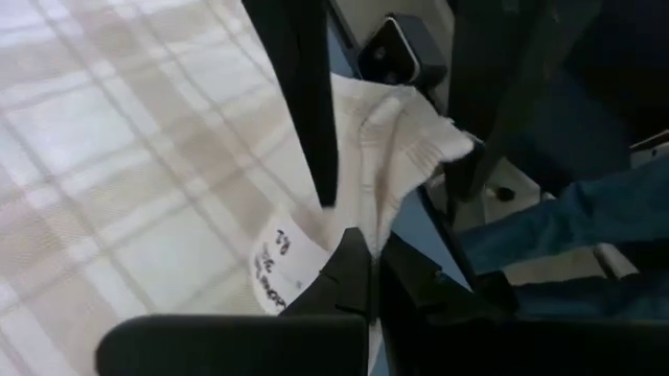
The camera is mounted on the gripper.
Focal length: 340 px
So in this shot, is the plaid cloth seen at <154, 165> right or left of the white handwritten tag?
=> left
Which way in the image should the gripper move, vertically, to back off from the white handwritten tag? Reply with up or down.
=> up
Will moving the gripper forward by 2 inches undershoot the white handwritten tag at the fingertips? (yes/no)
=> no
Compared with the white handwritten tag, is the plaid cloth seen at <154, 165> down or up in the picture?
=> up
